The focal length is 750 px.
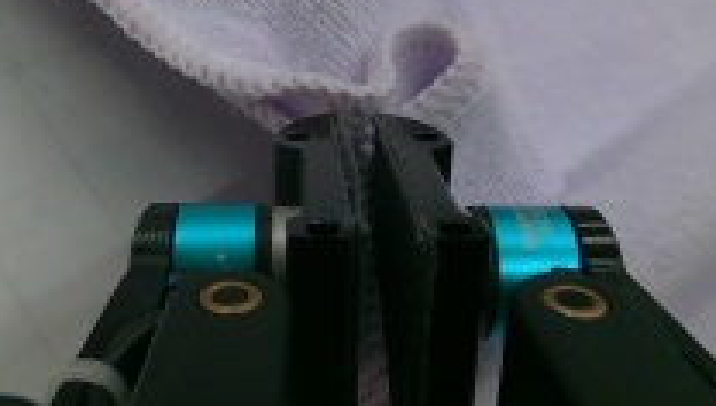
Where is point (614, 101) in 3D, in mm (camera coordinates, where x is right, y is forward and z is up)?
(59, 179, 24)

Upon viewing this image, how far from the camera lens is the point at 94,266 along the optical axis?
0.12 metres

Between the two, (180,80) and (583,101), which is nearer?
(180,80)

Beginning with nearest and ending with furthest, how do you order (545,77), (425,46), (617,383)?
(617,383) < (425,46) < (545,77)

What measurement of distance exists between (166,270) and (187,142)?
49mm

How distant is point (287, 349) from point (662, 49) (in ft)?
0.53

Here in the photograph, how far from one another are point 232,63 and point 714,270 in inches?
4.63

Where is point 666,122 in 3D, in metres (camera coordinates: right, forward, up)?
(0.071, 0.181, 0.019)

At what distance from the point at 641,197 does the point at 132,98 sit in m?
0.11

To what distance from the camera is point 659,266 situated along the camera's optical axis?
157 millimetres

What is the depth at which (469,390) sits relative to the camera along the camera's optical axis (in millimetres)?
83

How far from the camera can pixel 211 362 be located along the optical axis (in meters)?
0.06

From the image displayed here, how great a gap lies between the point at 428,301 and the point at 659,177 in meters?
0.11

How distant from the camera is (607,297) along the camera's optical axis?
2.97 inches

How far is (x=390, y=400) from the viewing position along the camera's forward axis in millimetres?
92

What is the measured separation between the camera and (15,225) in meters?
0.11

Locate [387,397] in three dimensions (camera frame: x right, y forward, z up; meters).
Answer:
(0.003, 0.095, -0.024)

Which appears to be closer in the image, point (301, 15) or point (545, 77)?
point (301, 15)

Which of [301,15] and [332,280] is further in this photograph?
[301,15]

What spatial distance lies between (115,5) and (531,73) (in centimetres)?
9.8

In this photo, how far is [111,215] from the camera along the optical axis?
122mm

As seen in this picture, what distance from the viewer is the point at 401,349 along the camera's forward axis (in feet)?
0.29

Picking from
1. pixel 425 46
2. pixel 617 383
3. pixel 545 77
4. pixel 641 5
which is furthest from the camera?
pixel 641 5
